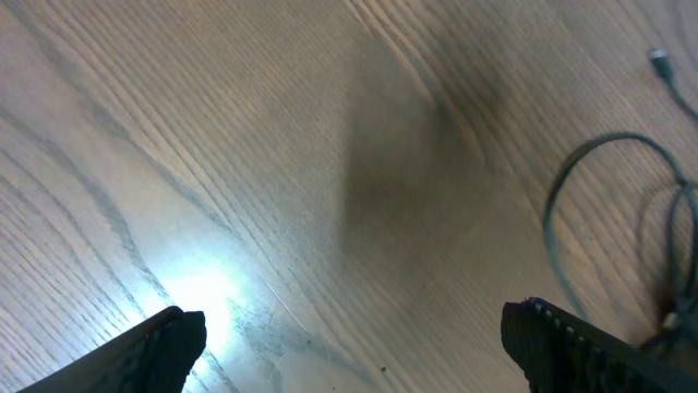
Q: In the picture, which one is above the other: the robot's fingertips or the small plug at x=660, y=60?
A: the small plug at x=660, y=60
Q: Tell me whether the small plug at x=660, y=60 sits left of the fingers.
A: no
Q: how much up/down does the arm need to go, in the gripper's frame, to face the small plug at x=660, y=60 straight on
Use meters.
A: 0.044 m up
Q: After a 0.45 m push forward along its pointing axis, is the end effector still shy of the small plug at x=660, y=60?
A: no
